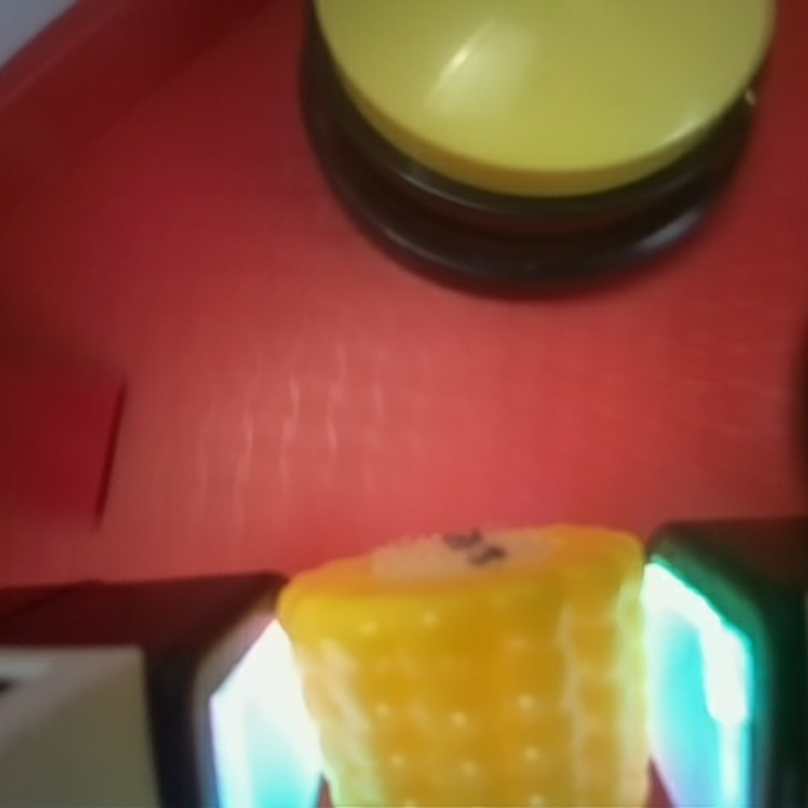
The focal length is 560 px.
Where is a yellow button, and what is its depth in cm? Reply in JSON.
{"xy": [517, 96], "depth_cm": 7.9}
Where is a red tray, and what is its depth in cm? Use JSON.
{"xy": [325, 404], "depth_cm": 10.9}
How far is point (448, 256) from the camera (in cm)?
10.1
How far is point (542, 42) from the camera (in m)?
0.079
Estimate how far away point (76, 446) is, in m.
0.105
